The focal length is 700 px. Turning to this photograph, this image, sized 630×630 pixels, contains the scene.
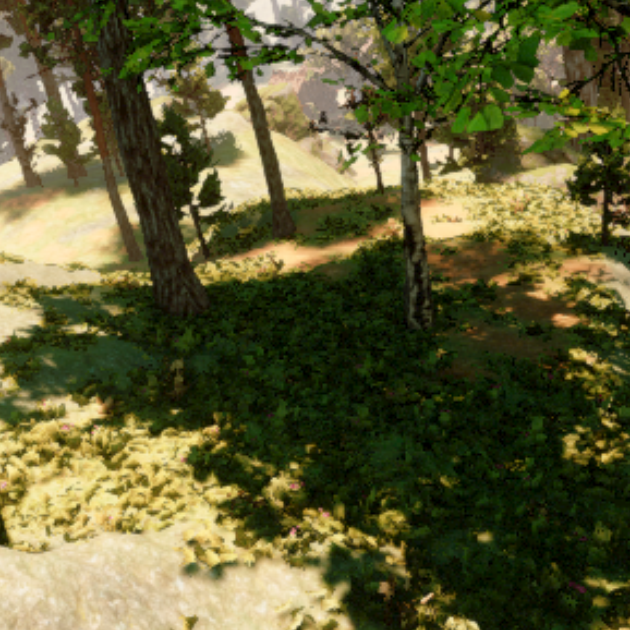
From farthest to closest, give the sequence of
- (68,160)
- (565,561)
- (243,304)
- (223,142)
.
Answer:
(223,142)
(68,160)
(243,304)
(565,561)

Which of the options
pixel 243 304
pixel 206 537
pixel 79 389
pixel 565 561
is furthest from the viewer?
pixel 243 304

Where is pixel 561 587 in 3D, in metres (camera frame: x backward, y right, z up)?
(-9.20, 2.95, -3.37)

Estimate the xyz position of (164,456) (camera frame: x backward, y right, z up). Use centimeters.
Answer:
(-1071, -241, -223)

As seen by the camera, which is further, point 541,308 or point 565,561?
point 541,308

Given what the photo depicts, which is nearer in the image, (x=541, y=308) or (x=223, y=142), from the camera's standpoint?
(x=541, y=308)

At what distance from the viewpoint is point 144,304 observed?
16783mm

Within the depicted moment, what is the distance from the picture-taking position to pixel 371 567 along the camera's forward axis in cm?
900

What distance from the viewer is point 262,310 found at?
1661cm

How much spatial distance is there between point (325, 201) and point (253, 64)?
15024 millimetres

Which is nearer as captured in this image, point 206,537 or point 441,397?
point 206,537

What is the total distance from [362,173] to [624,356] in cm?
6378

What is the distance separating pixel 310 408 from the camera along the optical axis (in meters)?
12.7

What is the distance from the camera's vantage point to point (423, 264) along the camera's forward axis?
15.4 metres

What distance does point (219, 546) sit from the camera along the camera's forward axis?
8763 millimetres

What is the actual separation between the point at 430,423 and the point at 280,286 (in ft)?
23.5

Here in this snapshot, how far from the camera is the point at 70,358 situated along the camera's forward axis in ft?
43.4

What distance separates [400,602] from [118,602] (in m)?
3.45

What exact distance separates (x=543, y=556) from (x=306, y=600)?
3.33 meters

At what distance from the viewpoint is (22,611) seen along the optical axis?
23.5ft

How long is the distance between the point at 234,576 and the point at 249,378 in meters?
5.66

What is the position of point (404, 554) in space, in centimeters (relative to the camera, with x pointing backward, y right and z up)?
(-930, 108, -311)

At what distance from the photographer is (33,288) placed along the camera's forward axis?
17.3 m
